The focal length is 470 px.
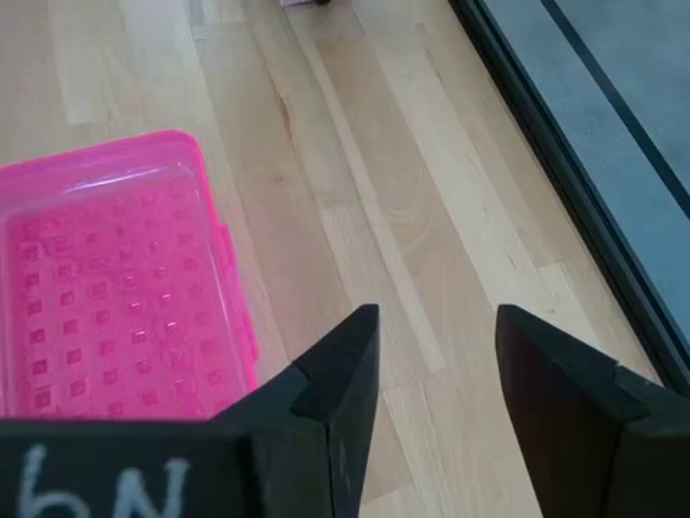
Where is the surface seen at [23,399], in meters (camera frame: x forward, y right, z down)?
(0.251, -0.162, 0.071)

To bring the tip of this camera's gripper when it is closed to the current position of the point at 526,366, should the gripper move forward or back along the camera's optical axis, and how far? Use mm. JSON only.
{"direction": "back", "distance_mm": 24}

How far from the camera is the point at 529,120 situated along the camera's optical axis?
385 mm

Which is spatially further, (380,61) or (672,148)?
(672,148)

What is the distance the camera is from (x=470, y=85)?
0.407 meters

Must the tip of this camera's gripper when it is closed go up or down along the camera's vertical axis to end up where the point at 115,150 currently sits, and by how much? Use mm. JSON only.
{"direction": "up", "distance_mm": 82}

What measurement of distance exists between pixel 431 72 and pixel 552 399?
386 millimetres

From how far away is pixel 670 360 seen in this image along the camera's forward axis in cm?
30.9

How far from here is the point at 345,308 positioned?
302 mm

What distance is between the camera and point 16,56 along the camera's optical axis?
0.345 m

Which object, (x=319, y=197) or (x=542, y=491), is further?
(x=319, y=197)

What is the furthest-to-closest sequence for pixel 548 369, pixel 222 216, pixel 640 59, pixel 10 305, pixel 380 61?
pixel 640 59
pixel 380 61
pixel 222 216
pixel 10 305
pixel 548 369

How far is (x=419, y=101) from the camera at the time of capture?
0.389 m

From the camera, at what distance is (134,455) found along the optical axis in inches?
1.40

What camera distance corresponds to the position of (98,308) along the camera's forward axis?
0.270 m

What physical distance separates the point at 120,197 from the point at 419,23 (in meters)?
0.308

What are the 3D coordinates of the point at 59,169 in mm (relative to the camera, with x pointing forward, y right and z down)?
(282, -163, -52)

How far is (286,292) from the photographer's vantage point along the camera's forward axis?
30.1cm

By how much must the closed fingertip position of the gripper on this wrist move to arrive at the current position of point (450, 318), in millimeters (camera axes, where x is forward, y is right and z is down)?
(202, 51, 22)

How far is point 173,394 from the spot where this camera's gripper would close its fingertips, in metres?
0.190

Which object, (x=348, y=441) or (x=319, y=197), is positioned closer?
(x=348, y=441)

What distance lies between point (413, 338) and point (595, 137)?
136.8 cm

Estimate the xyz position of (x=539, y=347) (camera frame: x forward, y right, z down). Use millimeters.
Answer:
(79, 35, 16)

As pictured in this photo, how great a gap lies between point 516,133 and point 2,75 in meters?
0.385

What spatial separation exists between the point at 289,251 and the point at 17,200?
0.158 m

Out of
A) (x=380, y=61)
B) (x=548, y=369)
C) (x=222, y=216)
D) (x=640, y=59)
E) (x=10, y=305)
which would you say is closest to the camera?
(x=548, y=369)

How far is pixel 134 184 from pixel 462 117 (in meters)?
0.258
